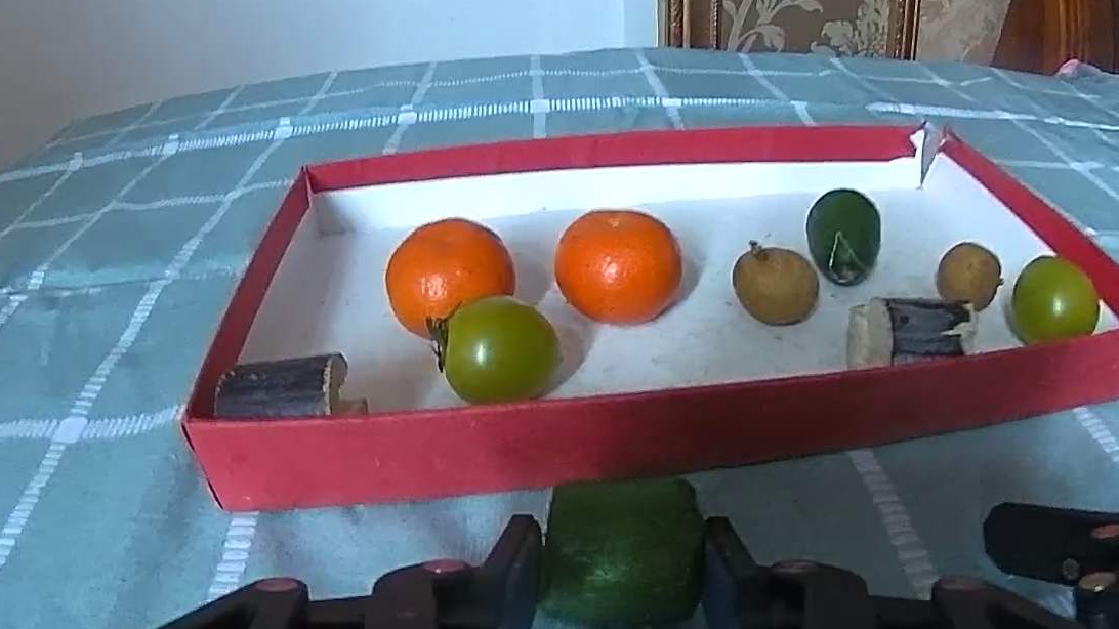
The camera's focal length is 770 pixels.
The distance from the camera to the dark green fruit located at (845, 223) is 284 millimetres.
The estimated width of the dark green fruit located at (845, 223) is 29 millimetres.
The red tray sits 184 millimetres from the camera.
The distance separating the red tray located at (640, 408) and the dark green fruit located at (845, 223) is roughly 143 millimetres.
